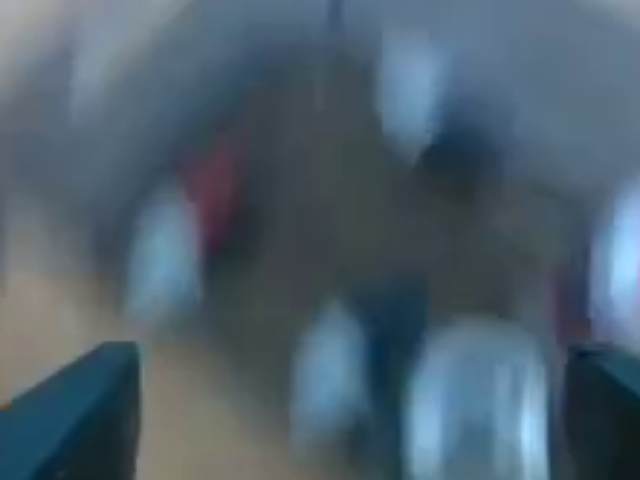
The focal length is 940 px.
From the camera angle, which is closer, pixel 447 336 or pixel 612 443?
pixel 612 443

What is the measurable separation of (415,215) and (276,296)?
5.1 centimetres

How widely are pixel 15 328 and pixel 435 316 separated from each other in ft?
0.42

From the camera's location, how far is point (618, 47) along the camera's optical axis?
0.32 meters

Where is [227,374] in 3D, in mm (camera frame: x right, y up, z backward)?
(-28, -40, -283)

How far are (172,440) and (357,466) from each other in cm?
5.5

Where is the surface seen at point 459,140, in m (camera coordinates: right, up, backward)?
(0.045, 0.032, -0.309)

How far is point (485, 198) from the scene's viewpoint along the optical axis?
0.30m

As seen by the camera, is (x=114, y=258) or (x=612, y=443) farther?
(x=114, y=258)

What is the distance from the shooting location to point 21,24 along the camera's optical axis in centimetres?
32.3

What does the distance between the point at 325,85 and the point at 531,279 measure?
92 millimetres

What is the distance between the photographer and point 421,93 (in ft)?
1.03

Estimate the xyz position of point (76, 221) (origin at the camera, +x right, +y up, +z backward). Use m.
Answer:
(-0.078, 0.006, -0.299)

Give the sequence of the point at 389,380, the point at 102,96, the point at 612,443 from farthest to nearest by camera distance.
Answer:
the point at 102,96 > the point at 389,380 > the point at 612,443

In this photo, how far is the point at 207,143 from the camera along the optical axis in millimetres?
307

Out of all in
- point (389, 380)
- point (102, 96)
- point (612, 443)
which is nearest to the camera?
point (612, 443)

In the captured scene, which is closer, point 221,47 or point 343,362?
point 343,362

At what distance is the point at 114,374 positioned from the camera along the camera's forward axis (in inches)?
3.71

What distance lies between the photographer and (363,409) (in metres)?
0.27

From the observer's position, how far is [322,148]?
307 mm

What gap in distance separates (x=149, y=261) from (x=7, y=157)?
0.200ft

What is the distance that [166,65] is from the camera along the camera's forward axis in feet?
1.04
